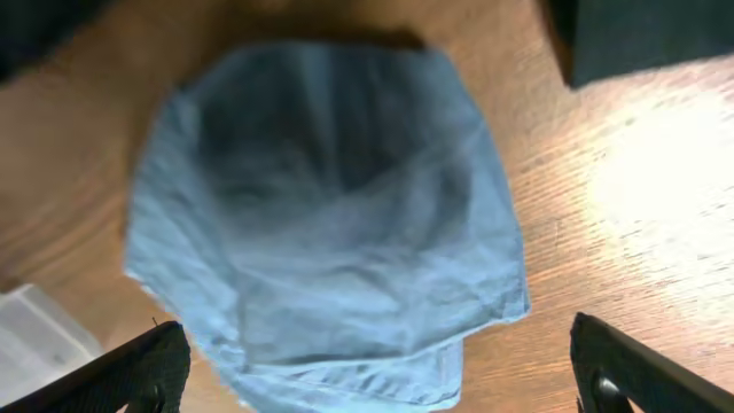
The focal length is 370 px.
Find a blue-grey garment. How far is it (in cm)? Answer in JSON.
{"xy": [333, 212], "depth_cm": 14.3}
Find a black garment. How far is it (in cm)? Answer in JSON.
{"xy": [625, 36], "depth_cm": 11.5}
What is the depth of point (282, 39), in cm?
14.2
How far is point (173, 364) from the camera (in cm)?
9.0
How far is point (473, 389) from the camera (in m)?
0.21
